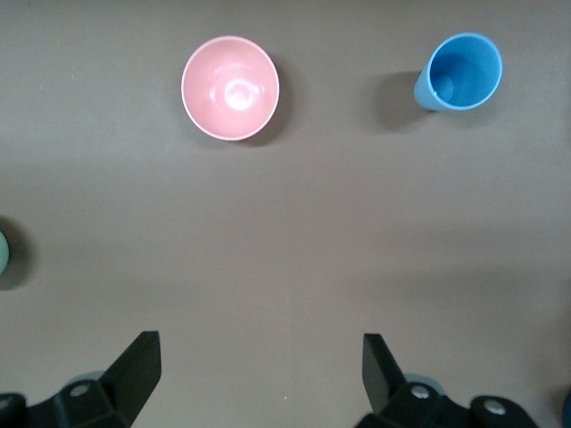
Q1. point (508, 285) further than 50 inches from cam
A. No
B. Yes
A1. A.

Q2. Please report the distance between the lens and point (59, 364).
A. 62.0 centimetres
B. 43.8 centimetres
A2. A.

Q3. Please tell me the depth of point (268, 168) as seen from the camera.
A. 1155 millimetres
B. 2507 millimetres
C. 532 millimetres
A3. C.

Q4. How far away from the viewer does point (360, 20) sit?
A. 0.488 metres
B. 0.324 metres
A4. A.

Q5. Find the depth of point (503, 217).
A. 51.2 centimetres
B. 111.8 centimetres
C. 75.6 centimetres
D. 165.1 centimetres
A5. A.

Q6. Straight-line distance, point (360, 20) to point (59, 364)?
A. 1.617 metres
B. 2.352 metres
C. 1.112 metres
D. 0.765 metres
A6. D.

